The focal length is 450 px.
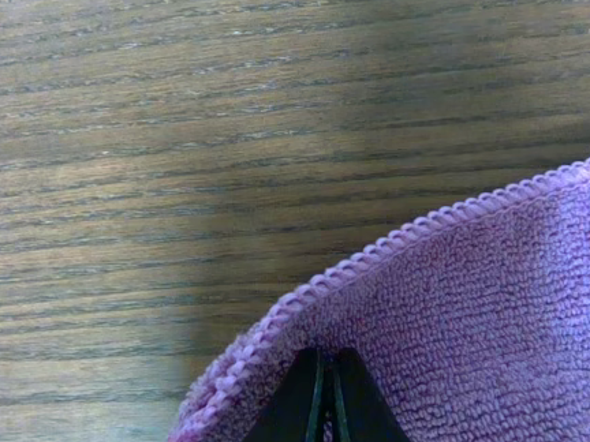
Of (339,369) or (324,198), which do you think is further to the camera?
(324,198)

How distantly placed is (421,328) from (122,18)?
0.105 m

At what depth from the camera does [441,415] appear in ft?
0.335

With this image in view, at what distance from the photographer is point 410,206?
0.099 m

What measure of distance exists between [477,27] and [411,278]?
0.199ft

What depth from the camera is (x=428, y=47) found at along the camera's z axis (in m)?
0.101

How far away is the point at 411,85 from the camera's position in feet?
0.331

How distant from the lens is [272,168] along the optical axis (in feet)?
0.342

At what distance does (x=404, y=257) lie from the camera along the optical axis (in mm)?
102

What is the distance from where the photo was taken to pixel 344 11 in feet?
0.342

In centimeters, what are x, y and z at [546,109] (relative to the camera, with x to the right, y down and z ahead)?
(5.7, -2.5, 9.6)

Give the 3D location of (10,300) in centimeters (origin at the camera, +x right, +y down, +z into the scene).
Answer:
(-6.9, 1.9, 11.1)

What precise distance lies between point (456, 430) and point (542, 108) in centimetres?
7.7

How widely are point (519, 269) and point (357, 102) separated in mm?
55

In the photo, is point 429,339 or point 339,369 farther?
point 429,339

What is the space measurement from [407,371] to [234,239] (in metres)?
0.051

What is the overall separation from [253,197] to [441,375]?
61 millimetres

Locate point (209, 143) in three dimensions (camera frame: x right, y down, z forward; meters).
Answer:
(-0.020, -0.018, 0.107)

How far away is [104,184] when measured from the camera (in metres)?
0.110

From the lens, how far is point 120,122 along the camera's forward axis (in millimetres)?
110
